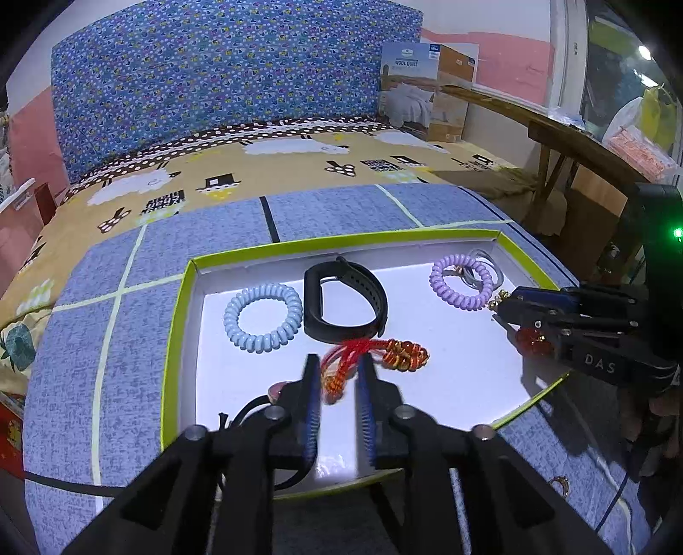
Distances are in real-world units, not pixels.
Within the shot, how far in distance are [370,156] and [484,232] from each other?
0.610m

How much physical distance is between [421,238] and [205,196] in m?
0.450

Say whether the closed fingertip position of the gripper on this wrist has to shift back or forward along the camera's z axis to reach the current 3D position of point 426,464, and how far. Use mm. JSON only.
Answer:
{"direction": "back", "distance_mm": 75}

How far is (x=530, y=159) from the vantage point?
0.857 m

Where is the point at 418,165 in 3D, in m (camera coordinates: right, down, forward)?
(0.237, -0.378, 0.687)

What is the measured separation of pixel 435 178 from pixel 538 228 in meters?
0.540

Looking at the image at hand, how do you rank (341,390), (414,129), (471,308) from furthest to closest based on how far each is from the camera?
(414,129) > (471,308) > (341,390)

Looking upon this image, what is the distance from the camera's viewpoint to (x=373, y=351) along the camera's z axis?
15.2 centimetres

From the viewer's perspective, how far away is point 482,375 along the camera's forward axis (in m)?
0.145

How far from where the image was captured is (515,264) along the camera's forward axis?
211 millimetres

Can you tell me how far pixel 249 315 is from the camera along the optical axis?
0.169m

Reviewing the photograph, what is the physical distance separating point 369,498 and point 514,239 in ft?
1.077

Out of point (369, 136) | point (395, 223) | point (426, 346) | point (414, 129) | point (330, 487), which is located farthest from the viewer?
point (414, 129)

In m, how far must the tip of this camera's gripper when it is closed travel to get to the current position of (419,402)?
0.052

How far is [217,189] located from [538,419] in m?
0.616

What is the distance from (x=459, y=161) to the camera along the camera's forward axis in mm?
820

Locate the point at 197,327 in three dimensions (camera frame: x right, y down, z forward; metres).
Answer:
(-0.092, 0.022, 0.154)

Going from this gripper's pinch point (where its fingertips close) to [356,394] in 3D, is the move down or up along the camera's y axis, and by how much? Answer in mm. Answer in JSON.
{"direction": "down", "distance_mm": 20}

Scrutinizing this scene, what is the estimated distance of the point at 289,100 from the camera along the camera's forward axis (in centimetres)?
100.6

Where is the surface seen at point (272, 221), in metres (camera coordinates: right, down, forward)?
(-0.068, -0.074, 0.259)

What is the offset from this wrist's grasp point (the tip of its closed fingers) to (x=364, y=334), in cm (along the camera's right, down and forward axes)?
(1.6, -1.0, 2.4)

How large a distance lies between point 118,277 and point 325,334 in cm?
21.2

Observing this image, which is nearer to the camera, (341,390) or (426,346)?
(341,390)

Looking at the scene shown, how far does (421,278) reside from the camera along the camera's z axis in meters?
0.207

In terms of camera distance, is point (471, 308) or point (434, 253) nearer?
point (471, 308)

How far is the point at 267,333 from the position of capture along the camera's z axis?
15.5 cm

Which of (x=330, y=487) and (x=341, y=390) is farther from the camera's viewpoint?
(x=341, y=390)
